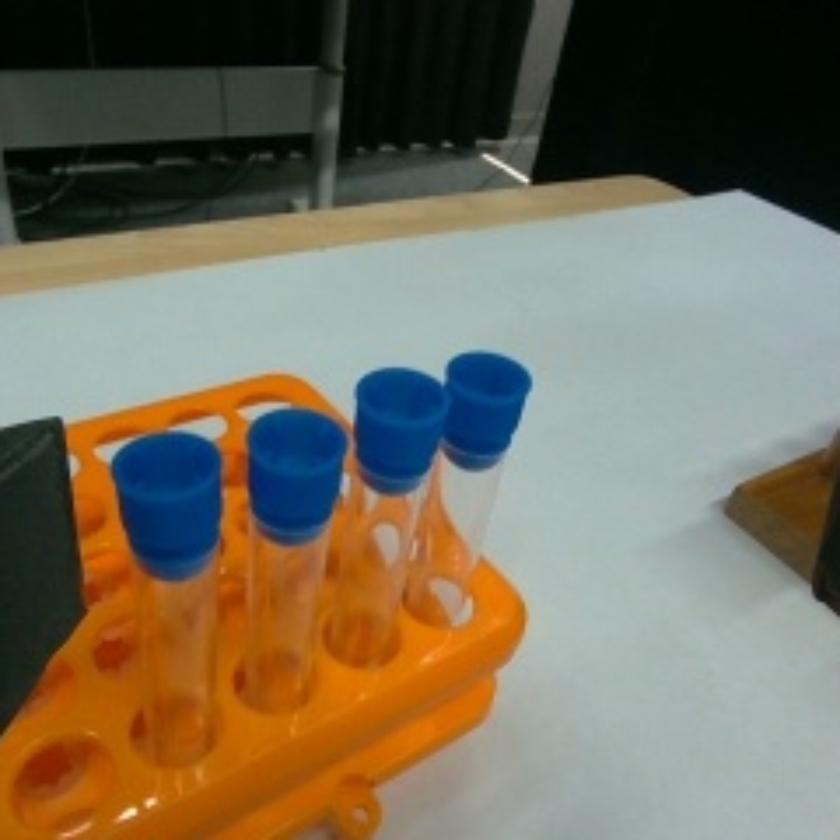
If I'm looking into the lens and want the blue-capped tube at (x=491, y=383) moved next to the blue cap at (x=166, y=463), do I move it to my left or right? Right.
From the camera's view, is it untrue that the blue-capped tube is not to the left of the blue cap at (x=166, y=463)? No.
